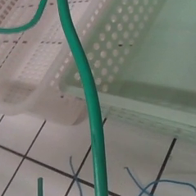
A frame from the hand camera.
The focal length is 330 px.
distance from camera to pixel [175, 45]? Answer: That's 413 millimetres.
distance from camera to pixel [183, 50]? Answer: That's 401 millimetres.
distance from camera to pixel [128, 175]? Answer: That's 345 millimetres.
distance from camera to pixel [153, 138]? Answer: That's 355 millimetres.
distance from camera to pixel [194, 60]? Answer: That's 384 millimetres.
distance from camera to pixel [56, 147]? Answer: That's 423 millimetres.
